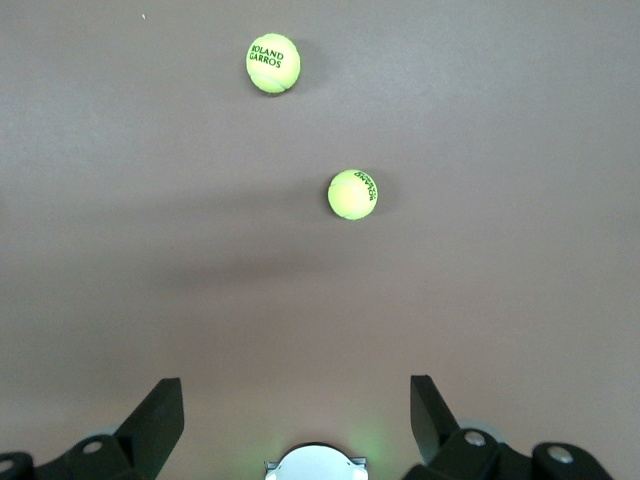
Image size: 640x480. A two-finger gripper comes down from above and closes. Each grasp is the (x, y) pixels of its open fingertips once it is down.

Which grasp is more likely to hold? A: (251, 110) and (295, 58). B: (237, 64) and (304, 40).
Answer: B

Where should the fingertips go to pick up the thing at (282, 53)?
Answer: [[251, 91], [298, 37]]

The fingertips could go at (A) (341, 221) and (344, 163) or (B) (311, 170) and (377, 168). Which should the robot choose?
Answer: A

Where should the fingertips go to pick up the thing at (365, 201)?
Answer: [[322, 202], [382, 183]]

